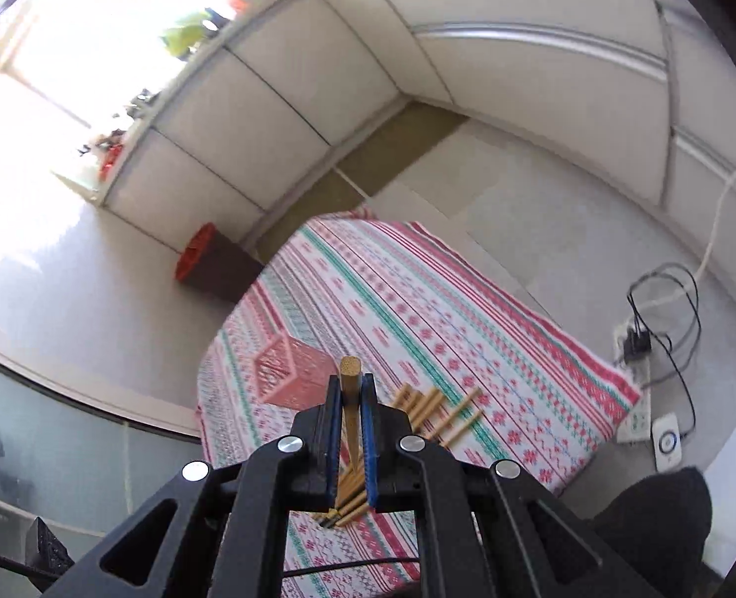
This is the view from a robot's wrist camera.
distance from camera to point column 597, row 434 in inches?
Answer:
about 8.5 inches
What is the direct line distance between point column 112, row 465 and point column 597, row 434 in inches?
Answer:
about 29.0 inches
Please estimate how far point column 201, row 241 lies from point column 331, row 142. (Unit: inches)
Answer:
about 26.9 inches
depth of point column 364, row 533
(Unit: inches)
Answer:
about 11.7 inches
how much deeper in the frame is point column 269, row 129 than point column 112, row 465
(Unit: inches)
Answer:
about 26.3 inches
